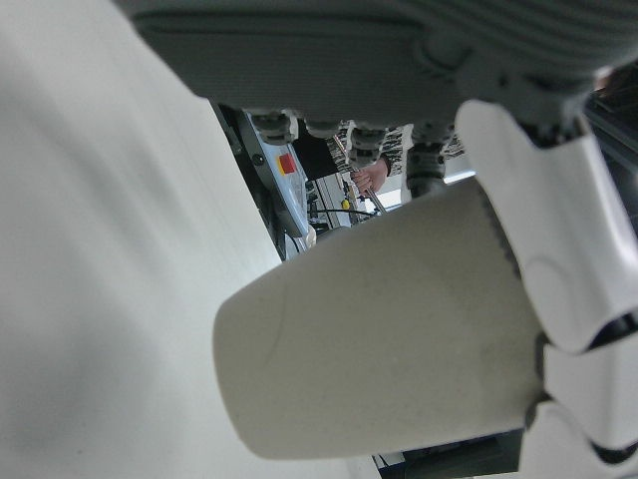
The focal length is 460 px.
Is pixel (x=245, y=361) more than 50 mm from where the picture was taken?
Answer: Yes.
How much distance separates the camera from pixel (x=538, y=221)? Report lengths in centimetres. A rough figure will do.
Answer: 7 cm from the camera.
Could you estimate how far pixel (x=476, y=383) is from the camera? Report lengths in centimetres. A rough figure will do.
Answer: 10 cm or so.
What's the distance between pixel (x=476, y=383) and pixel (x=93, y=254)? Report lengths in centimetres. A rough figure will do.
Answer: That's roughly 18 cm.
